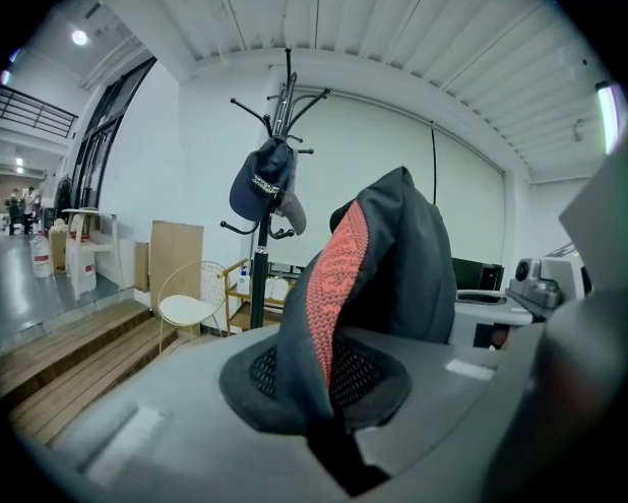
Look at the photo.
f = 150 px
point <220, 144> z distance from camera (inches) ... 39.8
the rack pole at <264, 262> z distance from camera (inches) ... 20.3
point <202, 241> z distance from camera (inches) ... 43.0
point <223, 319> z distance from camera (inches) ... 44.8
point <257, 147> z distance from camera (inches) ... 41.2
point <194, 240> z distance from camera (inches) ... 42.6
